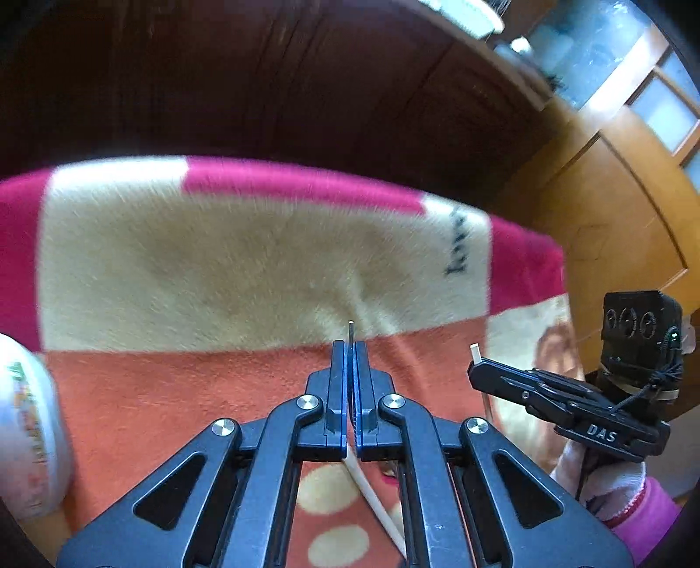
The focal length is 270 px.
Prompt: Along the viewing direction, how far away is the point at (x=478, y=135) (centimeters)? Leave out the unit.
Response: 81.0

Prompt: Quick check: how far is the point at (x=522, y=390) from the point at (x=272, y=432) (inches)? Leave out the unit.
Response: 5.9

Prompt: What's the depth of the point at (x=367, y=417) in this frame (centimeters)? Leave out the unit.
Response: 7.6

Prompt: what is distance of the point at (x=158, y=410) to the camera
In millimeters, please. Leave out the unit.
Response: 104

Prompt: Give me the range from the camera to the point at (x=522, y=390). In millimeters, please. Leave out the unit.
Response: 135

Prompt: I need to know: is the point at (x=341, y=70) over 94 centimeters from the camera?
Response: No.

